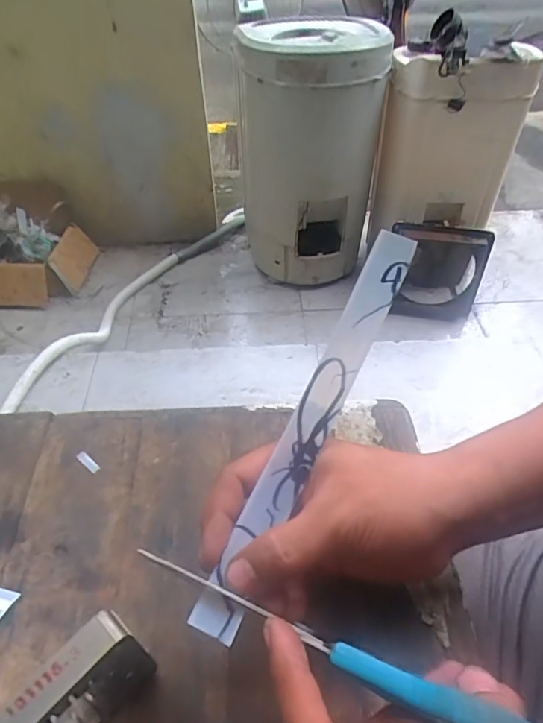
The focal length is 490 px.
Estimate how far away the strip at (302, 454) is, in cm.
26.4
